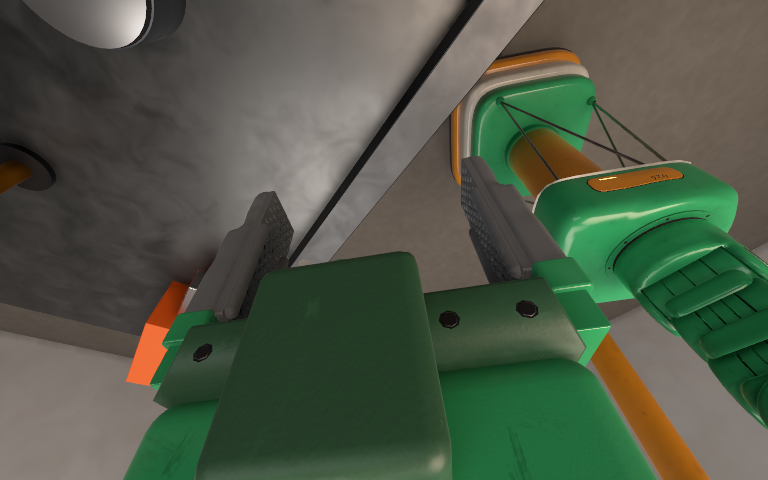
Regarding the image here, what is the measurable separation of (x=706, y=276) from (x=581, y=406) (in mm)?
618

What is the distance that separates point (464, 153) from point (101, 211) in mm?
1031

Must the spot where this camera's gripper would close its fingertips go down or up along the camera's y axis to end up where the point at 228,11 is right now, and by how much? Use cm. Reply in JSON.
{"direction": "up", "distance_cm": 21.5}

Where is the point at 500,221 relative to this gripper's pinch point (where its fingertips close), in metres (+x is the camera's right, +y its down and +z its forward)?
(0.049, 0.016, -0.051)

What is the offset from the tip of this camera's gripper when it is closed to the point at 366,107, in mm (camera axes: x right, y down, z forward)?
(-15, -146, 217)

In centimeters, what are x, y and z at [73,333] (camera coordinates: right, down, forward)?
(-225.1, 67.8, 212.3)

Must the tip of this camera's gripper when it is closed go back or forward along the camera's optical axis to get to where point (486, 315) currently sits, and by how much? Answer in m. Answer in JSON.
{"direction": "back", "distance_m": 0.089}

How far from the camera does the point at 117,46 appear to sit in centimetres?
26.4

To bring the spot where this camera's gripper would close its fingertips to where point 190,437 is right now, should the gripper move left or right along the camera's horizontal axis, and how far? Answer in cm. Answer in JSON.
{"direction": "left", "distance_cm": 3.1}

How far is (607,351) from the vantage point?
0.52 m

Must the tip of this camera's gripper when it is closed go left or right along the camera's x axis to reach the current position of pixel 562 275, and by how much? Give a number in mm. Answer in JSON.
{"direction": "right", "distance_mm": 57}

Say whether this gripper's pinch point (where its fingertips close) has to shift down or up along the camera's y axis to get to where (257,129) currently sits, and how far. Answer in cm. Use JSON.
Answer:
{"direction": "up", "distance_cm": 12.2}

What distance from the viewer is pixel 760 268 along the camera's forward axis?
41.7 cm

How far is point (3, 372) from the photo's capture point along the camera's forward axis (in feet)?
6.38

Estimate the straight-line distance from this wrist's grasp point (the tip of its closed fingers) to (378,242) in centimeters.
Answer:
152.3

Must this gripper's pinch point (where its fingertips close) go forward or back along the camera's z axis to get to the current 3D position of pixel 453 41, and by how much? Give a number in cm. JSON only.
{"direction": "forward", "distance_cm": 14.1}

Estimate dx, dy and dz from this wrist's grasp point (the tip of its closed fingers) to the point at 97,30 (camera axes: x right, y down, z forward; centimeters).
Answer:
(-24.2, -15.9, 9.7)

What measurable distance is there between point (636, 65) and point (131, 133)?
160.3 centimetres

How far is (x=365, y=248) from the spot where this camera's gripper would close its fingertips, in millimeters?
1553

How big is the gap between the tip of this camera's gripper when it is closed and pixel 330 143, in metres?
0.28
